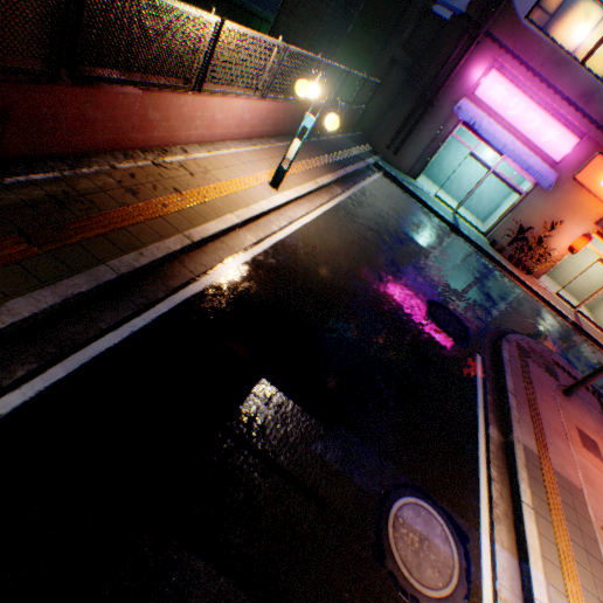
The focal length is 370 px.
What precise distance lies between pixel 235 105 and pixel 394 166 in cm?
1118

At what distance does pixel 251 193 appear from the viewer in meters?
7.76

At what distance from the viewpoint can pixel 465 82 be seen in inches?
597

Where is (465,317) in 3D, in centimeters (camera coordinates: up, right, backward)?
(-43, 446, -980)

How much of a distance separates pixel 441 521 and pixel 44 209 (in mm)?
6131

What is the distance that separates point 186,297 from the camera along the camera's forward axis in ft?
16.7

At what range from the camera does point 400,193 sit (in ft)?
50.8

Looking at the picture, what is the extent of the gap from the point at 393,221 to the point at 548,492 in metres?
8.77

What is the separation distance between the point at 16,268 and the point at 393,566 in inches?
193

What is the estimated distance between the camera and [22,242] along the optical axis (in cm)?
414

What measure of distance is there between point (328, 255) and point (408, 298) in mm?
2226

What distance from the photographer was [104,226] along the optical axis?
4.92m

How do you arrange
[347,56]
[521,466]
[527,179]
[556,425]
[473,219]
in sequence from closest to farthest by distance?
[521,466], [556,425], [527,179], [473,219], [347,56]

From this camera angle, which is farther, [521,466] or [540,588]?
[521,466]

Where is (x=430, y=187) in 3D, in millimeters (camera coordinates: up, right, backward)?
(5781, 6638, -18918)

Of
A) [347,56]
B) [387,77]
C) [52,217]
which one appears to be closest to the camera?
[52,217]

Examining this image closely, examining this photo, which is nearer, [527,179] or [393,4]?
[527,179]

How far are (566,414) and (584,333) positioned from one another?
9.55 metres

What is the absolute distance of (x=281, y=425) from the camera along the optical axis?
437 cm

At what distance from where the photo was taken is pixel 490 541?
470cm

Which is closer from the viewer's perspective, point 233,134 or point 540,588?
point 540,588

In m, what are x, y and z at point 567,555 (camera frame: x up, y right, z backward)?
(-3.64, 3.81, -4.93)

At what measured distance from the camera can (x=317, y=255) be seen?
7.84m
